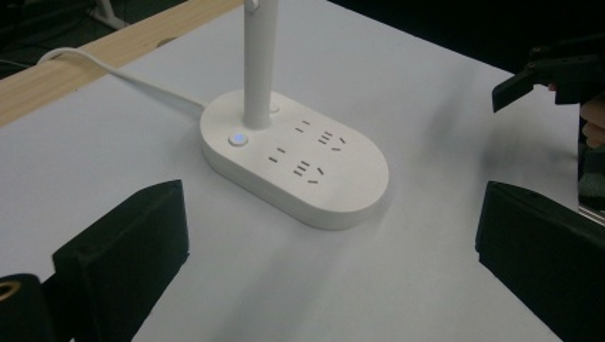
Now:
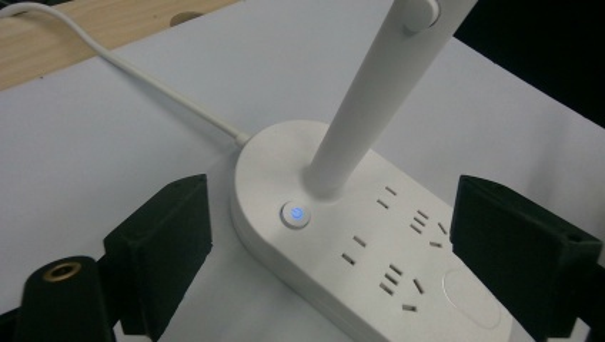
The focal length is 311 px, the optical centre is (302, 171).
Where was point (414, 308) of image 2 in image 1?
[316, 182]
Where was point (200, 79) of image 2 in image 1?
[179, 77]
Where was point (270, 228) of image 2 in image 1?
[221, 147]
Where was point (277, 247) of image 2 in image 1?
[226, 156]
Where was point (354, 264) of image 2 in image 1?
[277, 162]
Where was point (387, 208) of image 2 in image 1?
[302, 132]
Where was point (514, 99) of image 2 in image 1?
[429, 60]
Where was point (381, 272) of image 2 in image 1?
[295, 165]
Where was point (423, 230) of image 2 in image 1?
[327, 142]
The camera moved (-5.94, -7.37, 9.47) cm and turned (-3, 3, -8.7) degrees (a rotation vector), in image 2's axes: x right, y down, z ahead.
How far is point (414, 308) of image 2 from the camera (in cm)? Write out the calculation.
In image 1: (316, 182)
Lens distortion: small
Without the rotation = (316, 182) rotated by (3, -3, 8.7) degrees = (299, 167)
Disparity in y = 167 - 308 = -141 px
Pixels from centre = 167 - 171 = -4 px
Depth = (focal length × move down - pixels from centre × move ahead) / disparity = (311 × (-7.37) - (-4) × 9.47) / (-141) = (-2292.07 - (-37.88)) / (-141) = -2254.19 / (-141) = 16.0 cm
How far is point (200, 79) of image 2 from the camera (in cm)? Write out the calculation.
In image 1: (179, 77)
Lens distortion: small
Without the rotation = (179, 77) rotated by (3, -3, 8.7) degrees = (175, 37)
Disparity in y = 37 - 79 = -42 px
Pixels from centre = 37 - 171 = -134 px
Depth = (focal length × move down - pixels from centre × move ahead) / disparity = (311 × (-7.37) - (-134) × 9.47) / (-42) = (-2292.07 - (-1268.98)) / (-42) = -1023.09 / (-42) = 24.4 cm
